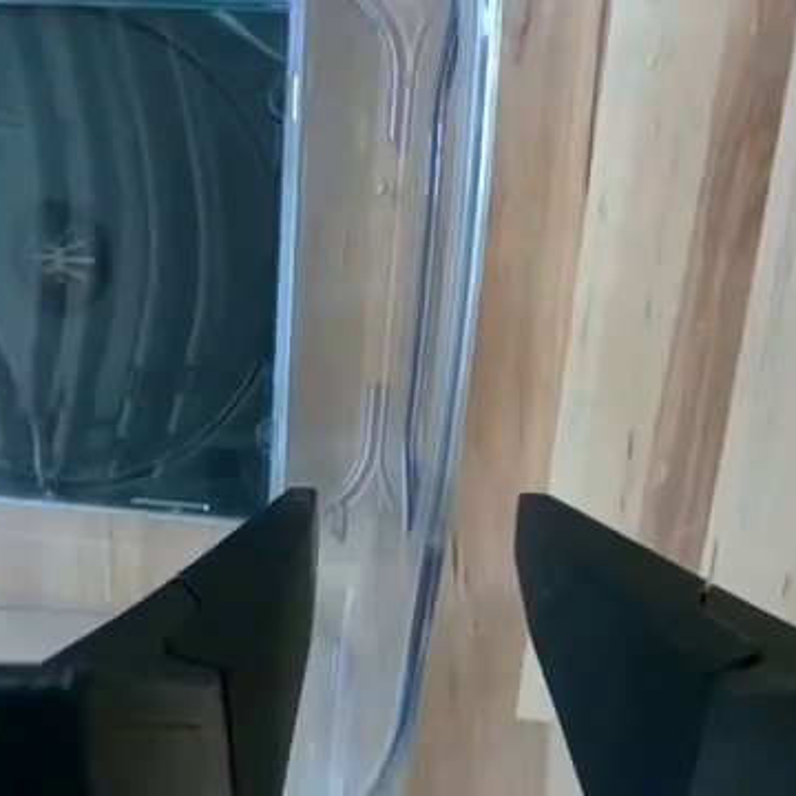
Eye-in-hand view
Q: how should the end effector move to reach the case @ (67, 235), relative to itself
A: I'd say 8.8 centimetres left, 3.4 centimetres up and 9.3 centimetres forward.
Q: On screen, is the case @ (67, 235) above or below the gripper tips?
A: In the frame, the case @ (67, 235) is above the gripper tips.
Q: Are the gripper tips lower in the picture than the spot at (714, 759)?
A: No.
